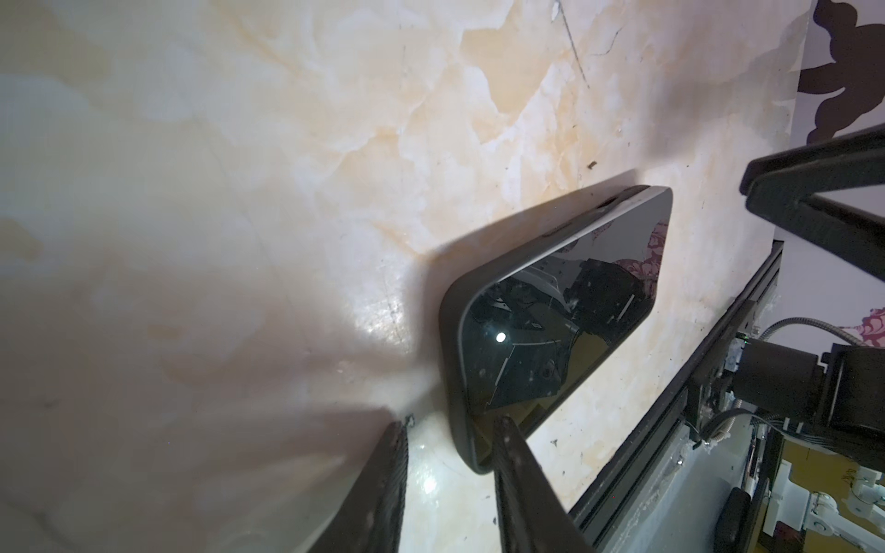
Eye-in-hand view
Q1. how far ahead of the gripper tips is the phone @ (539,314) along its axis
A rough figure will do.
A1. approx. 3 cm

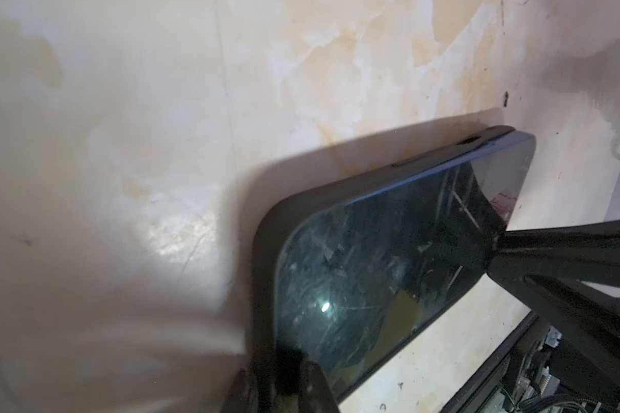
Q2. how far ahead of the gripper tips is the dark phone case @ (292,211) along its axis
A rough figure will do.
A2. approx. 1 cm

